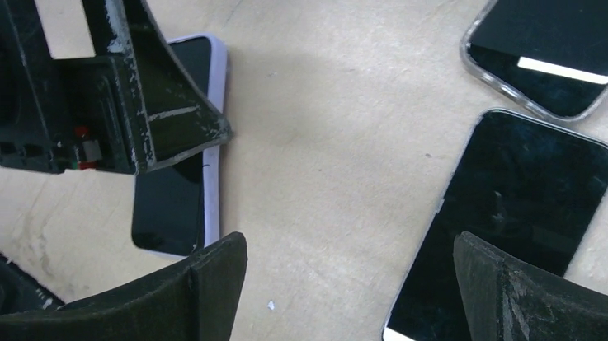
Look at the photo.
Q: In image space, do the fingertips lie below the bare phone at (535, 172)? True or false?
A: True
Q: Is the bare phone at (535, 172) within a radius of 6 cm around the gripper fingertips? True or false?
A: False
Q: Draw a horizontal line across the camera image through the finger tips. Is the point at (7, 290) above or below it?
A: Below
